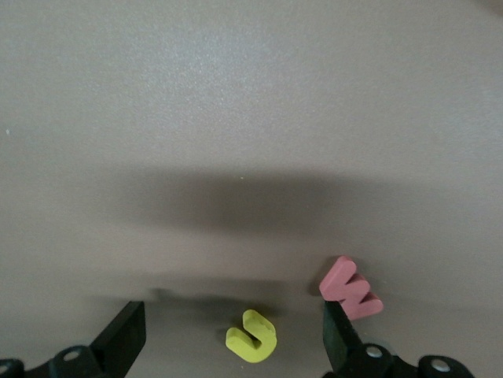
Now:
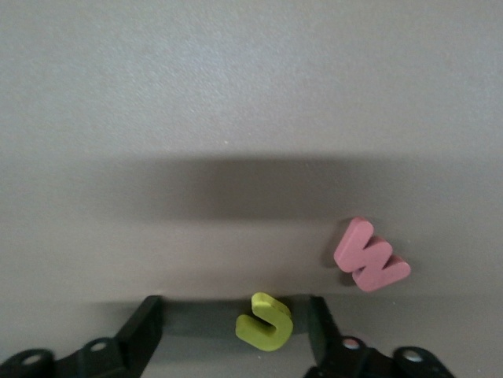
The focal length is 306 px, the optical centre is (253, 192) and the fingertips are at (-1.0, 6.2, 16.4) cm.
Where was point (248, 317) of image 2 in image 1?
[238, 330]
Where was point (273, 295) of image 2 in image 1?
[262, 313]
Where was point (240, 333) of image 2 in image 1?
[229, 343]
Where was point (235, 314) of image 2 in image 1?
[227, 326]
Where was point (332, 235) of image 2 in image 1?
[320, 268]
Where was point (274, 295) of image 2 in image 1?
[263, 314]
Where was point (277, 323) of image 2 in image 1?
[263, 338]
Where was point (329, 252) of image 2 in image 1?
[315, 283]
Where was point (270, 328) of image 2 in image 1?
[256, 342]
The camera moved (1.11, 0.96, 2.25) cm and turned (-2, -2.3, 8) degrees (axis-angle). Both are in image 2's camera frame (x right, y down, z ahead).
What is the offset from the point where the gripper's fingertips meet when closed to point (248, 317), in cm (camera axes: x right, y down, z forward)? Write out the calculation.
In image 1: (238, 330)
Lens distortion: small
Corrected for the turn = (238, 330) rotated by (2, 2.3, -8) degrees = (269, 317)
Disparity in x = 269 - 248 = 21 px
Pixels from centre = 269 - 253 = 16 px
Depth = (focal length * move right - pixels from centre * move ahead) / disparity = (306 * 1.11 - 16 * 2.25) / 21 = (339.66 - 36) / 21 = 303.66 / 21 = 14.5 cm
Right of the camera = (x - centre x) * depth / focal length = (248 - 253) * 14.5 / 306 = -0.2 cm
Down from the camera = (y - centre y) * depth / focal length = (317 - 192) * 14.5 / 306 = 5.9 cm
From the fingertips = (right, down, depth) - fingertips = (-0.2, 5.9, 14.5) - (-1.0, 6.2, 16.4) = (0.8, -0.3, -1.9) cm
Between the fingers? yes
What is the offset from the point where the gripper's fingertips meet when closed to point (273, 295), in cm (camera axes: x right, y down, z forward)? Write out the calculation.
In image 1: (262, 313)
Lens distortion: small
Corrected for the turn = (262, 313) rotated by (2, 2.3, -8) degrees = (290, 298)
Disparity in x = 290 - 273 = 17 px
Pixels from centre = 290 - 253 = 37 px
Depth = (focal length * move right - pixels from centre * move ahead) / disparity = (306 * 1.11 - 37 * 2.25) / 17 = (339.66 - 83.25) / 17 = 256.41 / 17 = 15.1 cm
Right of the camera = (x - centre x) * depth / focal length = (273 - 253) * 15.1 / 306 = 1.0 cm
Down from the camera = (y - centre y) * depth / focal length = (295 - 192) * 15.1 / 306 = 5.1 cm
From the fingertips = (right, down, depth) - fingertips = (1.0, 5.1, 15.1) - (-1.0, 6.2, 16.4) = (2.0, -1.1, -1.3) cm
Between the fingers? maybe
